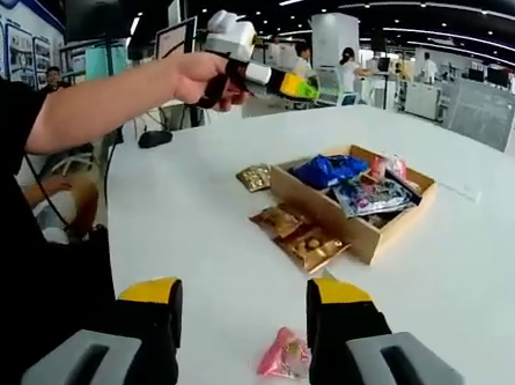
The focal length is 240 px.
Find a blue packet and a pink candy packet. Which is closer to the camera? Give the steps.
Blue packet: pixel (324, 171), depth ≈ 29.0 cm
Pink candy packet: pixel (286, 358), depth ≈ 13.5 cm
Comparison: 13.5 < 29.0
Closer to the camera: pink candy packet
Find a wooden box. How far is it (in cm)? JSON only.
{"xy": [366, 239], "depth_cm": 23.3}
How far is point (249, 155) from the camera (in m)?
0.54
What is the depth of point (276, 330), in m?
0.17
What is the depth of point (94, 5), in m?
1.12
